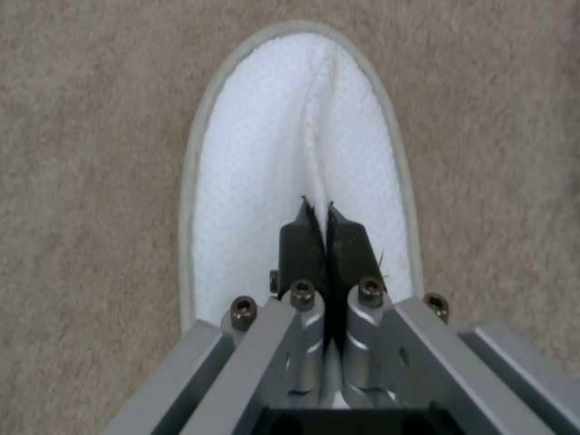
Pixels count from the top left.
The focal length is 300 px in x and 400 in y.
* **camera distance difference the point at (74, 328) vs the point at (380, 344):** 5.9 cm
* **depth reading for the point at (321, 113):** 14.9 cm
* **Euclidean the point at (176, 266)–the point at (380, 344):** 10.9 cm
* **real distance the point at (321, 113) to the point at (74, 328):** 14.9 cm
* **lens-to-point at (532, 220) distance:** 15.4 cm
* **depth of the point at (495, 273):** 14.8 cm
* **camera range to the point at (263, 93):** 15.8 cm
